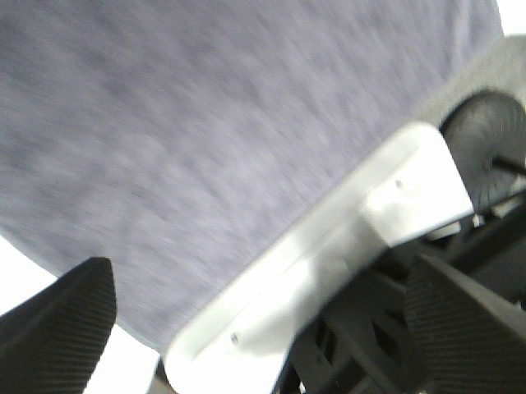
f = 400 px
Operator: How far ahead of the fingertips is the towel at 206,123, measured along the gripper's pointing direction? Tell me briefly.
Robot: 0.123 m along the approach axis.
Operator: What left-right and up-down translation of the end effector aligns it with the towel at 206,123, leaving depth alone? Tell me briefly.
Robot: Move 0.029 m to the left and 0.021 m up.
